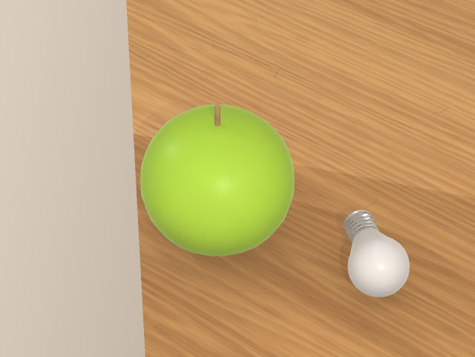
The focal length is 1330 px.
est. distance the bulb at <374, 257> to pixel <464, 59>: 19.3 centimeters.
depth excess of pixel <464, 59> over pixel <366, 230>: 13.4 centimeters.
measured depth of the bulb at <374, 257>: 57.1 centimeters.
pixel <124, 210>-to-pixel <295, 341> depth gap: 11.1 centimeters.
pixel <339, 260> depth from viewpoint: 60.5 centimeters.
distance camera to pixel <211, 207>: 56.5 centimeters.
